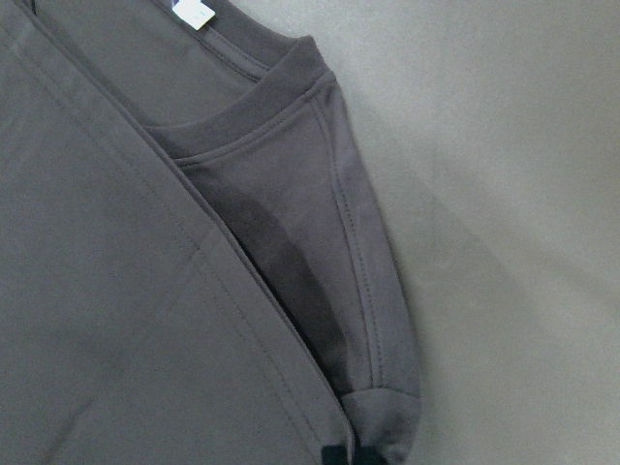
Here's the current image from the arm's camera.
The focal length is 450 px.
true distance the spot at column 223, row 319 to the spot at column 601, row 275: 16.5 centimeters
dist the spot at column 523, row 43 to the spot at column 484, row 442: 17.0 centimeters
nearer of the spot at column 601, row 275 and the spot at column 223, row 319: the spot at column 601, row 275
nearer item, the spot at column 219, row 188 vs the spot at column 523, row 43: the spot at column 523, row 43
